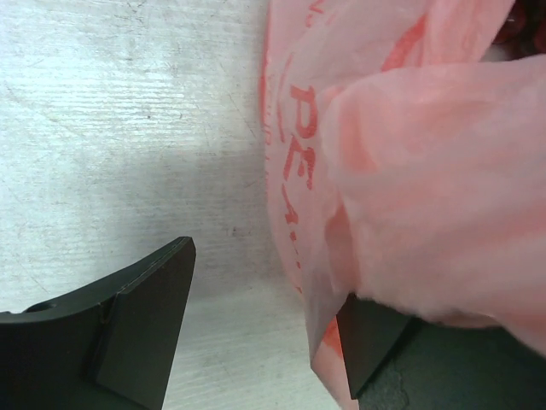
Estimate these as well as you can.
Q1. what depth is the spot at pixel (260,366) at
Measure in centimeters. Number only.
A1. 20.1

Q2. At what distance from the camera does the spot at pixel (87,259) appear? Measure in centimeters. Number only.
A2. 16.2

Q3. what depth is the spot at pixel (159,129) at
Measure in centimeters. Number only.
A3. 16.3

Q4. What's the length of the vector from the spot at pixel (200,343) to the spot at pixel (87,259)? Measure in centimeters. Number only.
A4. 7.5

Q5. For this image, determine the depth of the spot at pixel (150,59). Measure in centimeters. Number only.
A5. 15.7

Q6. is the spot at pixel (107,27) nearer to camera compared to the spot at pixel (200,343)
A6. Yes.

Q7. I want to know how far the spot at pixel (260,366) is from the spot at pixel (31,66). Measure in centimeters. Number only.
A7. 19.3

